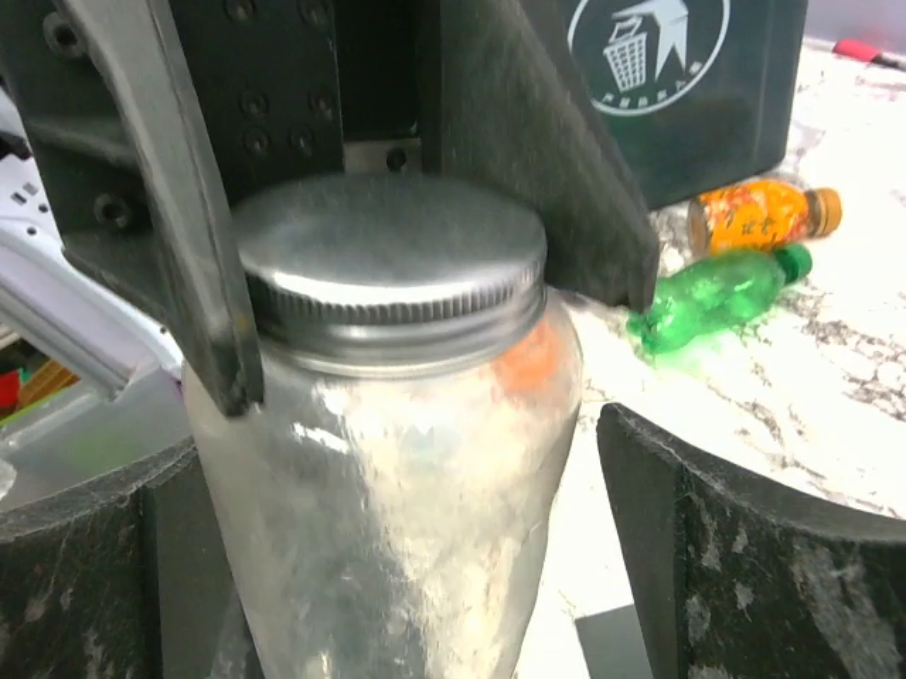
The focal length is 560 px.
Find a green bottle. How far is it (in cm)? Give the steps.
Position in the image: (725, 290)
Edges: (627, 328), (810, 258)
Size in the image = √((810 − 627)² + (328 − 258)²) = 196 px
Physical size ≈ 16.1 cm
Depth = focal length × physical size ÷ size in the image = 560 × 16.1 ÷ 196 = 46.0 cm
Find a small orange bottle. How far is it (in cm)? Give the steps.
Position in the image: (766, 212)
Edges: (761, 180), (768, 247)
Size in the image = √((768 − 761)² + (247 − 180)²) = 67 px
Physical size ≈ 6.1 cm
Depth = focal length × physical size ÷ size in the image = 560 × 6.1 ÷ 67 = 51.0 cm
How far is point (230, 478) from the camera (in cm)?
8.2
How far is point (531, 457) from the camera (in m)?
0.08
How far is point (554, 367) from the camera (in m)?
0.08
